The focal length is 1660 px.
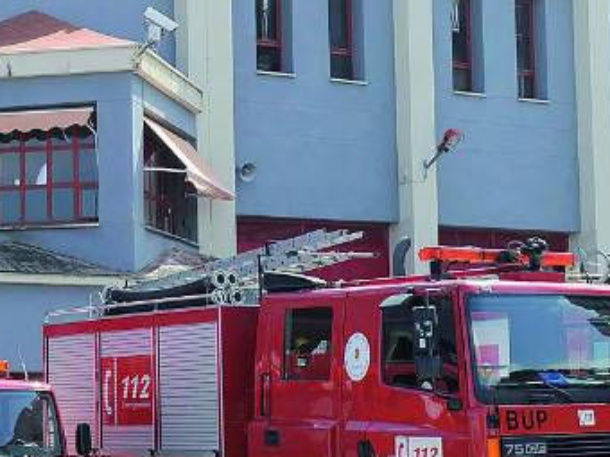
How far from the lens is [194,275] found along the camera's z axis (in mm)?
15381

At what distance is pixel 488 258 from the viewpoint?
546 inches

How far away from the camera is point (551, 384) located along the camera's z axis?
12.6 meters

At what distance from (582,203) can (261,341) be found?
2008 cm

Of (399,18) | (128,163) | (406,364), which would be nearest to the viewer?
(406,364)

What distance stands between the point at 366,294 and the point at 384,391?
2.64 feet

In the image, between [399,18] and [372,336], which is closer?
[372,336]

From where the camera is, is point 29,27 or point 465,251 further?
point 29,27

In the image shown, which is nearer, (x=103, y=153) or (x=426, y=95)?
(x=103, y=153)

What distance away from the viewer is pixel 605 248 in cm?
3319

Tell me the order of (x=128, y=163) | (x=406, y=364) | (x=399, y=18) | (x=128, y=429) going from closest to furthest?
(x=406, y=364) < (x=128, y=429) < (x=128, y=163) < (x=399, y=18)

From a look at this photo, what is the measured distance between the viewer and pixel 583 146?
33356 mm

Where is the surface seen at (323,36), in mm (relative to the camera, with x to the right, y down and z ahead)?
(341, -3502, 30364)

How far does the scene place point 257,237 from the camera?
29701 millimetres

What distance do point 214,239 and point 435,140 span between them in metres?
5.41

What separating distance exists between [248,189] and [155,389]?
1401 cm

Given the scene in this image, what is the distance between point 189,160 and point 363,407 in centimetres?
1321

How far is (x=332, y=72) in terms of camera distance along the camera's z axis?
102 feet

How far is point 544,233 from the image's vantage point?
33.3m

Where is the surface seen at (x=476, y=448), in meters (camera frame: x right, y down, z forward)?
(1.24, 1.61, 12.16)

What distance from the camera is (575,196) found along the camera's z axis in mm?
33535

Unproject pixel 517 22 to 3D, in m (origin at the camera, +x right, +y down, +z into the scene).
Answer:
(4.23, -4.11, 33.38)

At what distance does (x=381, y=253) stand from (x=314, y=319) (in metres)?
17.3
